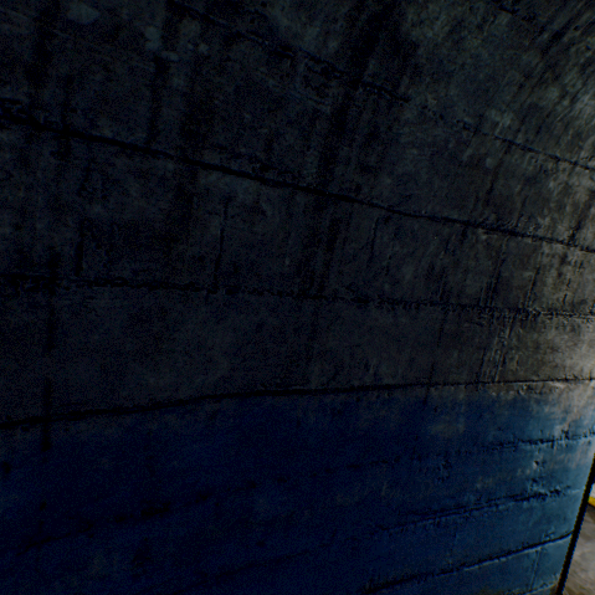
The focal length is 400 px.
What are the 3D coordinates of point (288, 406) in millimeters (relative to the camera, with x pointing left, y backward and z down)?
(27, -1381, 375)

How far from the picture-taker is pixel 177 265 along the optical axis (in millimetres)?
1085

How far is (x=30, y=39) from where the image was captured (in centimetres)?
78

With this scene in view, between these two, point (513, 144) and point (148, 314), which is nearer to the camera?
point (148, 314)

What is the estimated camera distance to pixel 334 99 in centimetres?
112

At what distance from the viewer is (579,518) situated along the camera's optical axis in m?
2.36

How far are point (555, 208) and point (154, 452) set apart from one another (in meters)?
1.79

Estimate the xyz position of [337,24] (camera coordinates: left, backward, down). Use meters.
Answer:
(-0.10, -1.01, -0.71)

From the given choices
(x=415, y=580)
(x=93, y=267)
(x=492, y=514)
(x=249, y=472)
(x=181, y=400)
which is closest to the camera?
(x=93, y=267)

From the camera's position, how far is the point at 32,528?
41.2 inches

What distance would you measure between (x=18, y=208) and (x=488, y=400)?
188cm

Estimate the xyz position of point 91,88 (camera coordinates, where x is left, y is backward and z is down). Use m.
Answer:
(0.44, -0.86, -0.45)

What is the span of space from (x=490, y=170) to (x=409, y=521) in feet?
5.01

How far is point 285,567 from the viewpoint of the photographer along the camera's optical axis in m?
1.53

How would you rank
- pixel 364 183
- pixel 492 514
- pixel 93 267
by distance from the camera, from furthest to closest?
pixel 492 514
pixel 364 183
pixel 93 267

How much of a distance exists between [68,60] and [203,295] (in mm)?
609

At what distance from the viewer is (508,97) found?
1.30m

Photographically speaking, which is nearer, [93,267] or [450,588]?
[93,267]

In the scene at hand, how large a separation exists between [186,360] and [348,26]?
1008mm

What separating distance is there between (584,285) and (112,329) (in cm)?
207

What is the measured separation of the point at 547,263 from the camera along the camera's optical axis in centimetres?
175

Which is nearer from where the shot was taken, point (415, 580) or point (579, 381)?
point (415, 580)

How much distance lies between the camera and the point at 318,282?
1323 mm
